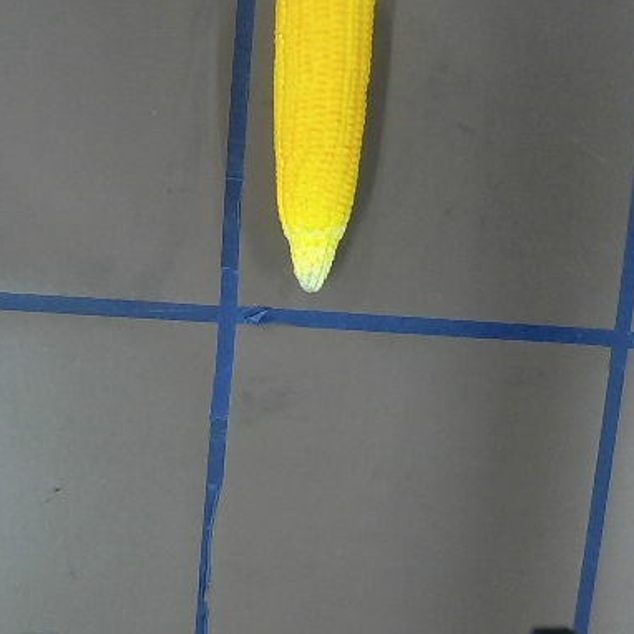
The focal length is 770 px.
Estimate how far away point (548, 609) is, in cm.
48.1
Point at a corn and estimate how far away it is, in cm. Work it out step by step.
Pixel: (322, 45)
Opposite edges: (275, 126), (362, 133)
Apparent span = √((362 - 275)² + (133 - 126)²) = 87 px
Real span ≈ 4.5 cm
Depth = focal length · real span / apparent span = 770 · 4.5 / 87 = 39.8 cm
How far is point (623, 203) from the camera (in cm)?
44.5
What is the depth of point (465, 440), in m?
0.461
